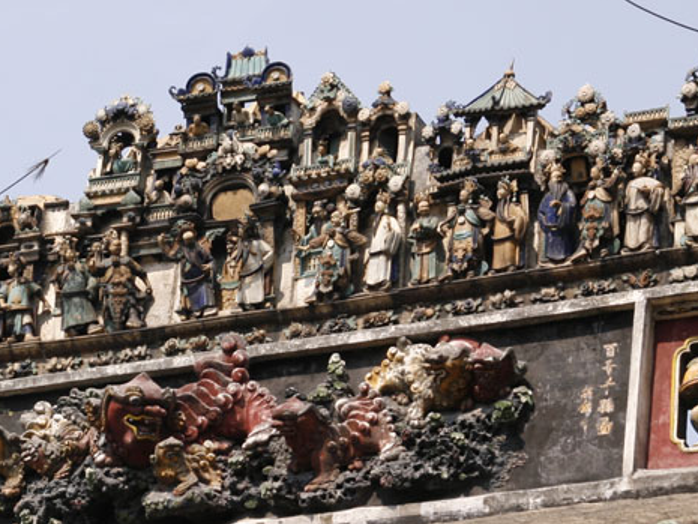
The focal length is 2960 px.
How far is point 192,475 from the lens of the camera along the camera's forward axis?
1802 cm

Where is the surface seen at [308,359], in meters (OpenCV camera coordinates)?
(-0.25, 0.61, 18.46)

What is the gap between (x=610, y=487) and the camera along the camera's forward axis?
16890 millimetres

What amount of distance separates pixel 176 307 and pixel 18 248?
1400 millimetres

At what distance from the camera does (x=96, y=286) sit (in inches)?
768

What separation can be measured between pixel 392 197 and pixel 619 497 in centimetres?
302

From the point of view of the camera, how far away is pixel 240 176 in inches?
774

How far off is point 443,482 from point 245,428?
1.48 m

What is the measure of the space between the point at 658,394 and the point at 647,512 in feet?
9.49

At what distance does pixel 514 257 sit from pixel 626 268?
0.76 metres

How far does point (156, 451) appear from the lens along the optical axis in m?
18.1

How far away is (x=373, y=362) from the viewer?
18270 mm

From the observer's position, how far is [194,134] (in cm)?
2010

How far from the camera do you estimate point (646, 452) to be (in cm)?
1713

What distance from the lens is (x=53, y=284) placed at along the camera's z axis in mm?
19815

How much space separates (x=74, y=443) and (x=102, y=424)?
0.75 ft

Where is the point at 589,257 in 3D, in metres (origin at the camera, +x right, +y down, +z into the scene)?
(1.45, -0.03, 18.00)

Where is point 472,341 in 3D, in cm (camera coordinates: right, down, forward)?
(75, 48, 1797)
